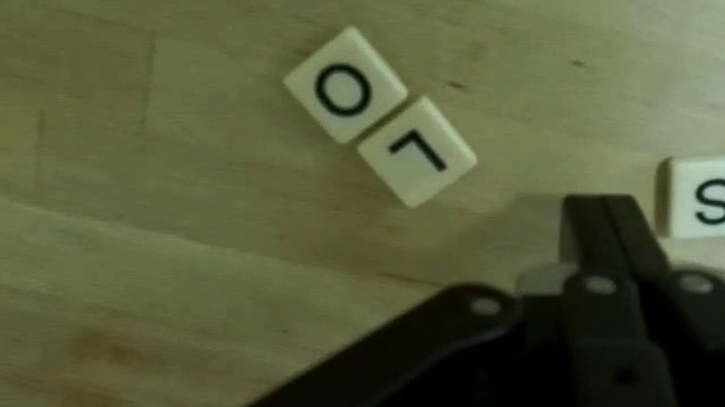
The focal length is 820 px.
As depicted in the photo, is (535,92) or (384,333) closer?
(384,333)

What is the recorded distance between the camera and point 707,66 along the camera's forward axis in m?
0.16

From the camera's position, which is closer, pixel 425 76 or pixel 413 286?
pixel 425 76

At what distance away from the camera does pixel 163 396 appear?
0.21m

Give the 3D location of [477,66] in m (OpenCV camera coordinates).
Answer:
(0.024, -0.028, 0.166)

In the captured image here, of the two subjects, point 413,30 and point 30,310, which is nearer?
point 413,30

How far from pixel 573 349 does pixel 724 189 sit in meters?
0.09

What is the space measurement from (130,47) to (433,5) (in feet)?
0.20

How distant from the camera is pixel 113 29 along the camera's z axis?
169 mm

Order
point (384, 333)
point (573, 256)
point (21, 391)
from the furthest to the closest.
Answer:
point (21, 391)
point (573, 256)
point (384, 333)

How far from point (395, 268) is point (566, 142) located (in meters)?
0.05

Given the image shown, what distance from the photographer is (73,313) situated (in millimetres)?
204

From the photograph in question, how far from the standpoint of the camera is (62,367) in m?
0.21

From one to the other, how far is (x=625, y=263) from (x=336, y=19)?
7.4 cm

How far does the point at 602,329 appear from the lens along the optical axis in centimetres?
11.1

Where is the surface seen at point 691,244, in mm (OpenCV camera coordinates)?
(75, 9, 181)

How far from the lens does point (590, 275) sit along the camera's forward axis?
126 millimetres

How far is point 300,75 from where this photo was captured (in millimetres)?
166

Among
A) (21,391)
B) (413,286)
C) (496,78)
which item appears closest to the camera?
(496,78)

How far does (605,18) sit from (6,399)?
172mm

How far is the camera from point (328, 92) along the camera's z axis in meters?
0.17

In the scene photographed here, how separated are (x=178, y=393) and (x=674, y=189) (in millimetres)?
130

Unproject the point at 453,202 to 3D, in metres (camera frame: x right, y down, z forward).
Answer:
(0.020, 0.000, 0.181)
